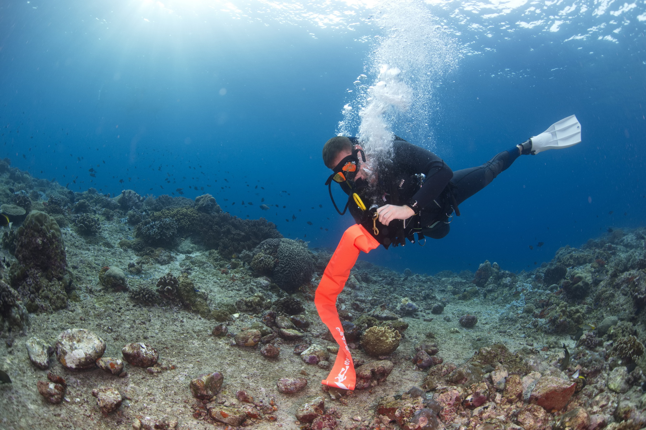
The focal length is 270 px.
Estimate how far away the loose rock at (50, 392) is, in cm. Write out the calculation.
Edges: (38, 390), (64, 390)
True size ≈ 24.7 cm
Size in pixels = 64 - 38 = 26 px
Depth = focal length × true size / size in pixels = 270 × 24.7 / 26 = 256.5 cm
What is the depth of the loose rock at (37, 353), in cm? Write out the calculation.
Edges: (37, 336), (37, 367)
True size ≈ 32.0 cm
Size in pixels = 367 - 336 = 31 px
Depth = focal length × true size / size in pixels = 270 × 32.0 / 31 = 278.7 cm
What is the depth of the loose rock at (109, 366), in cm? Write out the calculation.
Edges: (96, 359), (123, 369)
True size ≈ 32.1 cm
Size in pixels = √((123 - 96)² + (369 - 359)²) = 29 px
Depth = focal length × true size / size in pixels = 270 × 32.1 / 29 = 298.9 cm
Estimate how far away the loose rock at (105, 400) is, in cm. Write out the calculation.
Edges: (93, 388), (107, 414)
True size ≈ 28.3 cm
Size in pixels = √((107 - 93)² + (414 - 388)²) = 30 px
Depth = focal length × true size / size in pixels = 270 × 28.3 / 30 = 254.7 cm
